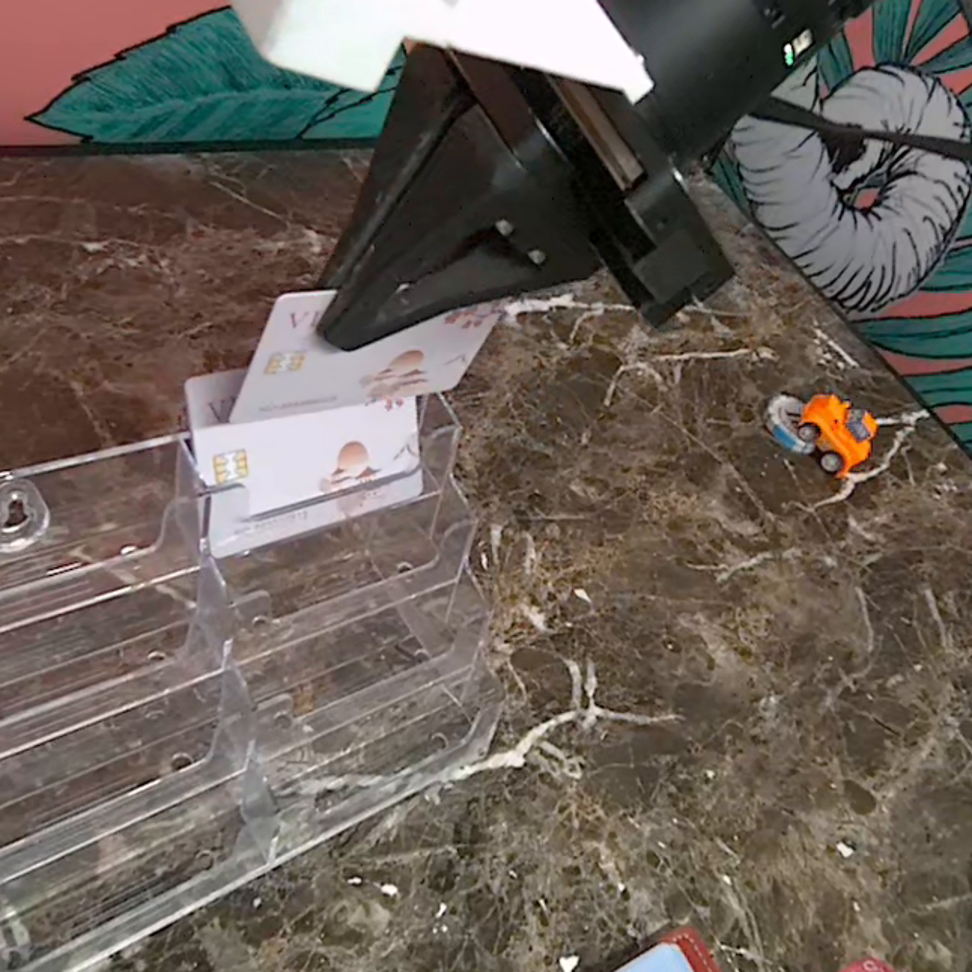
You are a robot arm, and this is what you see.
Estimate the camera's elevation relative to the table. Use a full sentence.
The camera is 34 cm above the table.

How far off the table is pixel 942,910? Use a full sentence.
Measured up from the table, pixel 942,910 is at 0 cm.

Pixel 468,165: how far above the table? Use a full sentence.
Measured up from the table, pixel 468,165 is at 22 cm.

